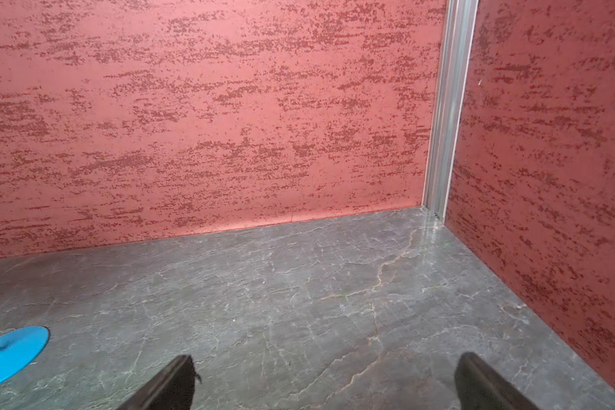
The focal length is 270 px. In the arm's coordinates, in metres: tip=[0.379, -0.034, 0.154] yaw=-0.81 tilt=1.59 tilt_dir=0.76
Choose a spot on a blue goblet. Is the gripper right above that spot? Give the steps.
Blue goblet: pixel (5, 355)
Where the gripper would land: below the picture
Gap right in the picture ≈ -0.343 m
Gap up in the picture ≈ 0.130 m
Picture right, in the arm's axes = (cos(yaw), sin(yaw)) = (cos(-0.81), sin(-0.81)) = (0.689, -0.724)
Picture up, in the arm's axes = (-sin(yaw), cos(yaw)) = (0.724, 0.689)
Move = gap right × picture right + gap up × picture up = -0.343 × (0.689, -0.724) + 0.130 × (0.724, 0.689) = (-0.142, 0.338) m
Goal = tip + move = (0.379, -0.034) + (-0.142, 0.338) = (0.237, 0.304) m
Length of the move = √((-0.142)² + 0.338²) = 0.367 m
Lined up (within 0.02 m)? 0.367 ≥ 0.02, so no
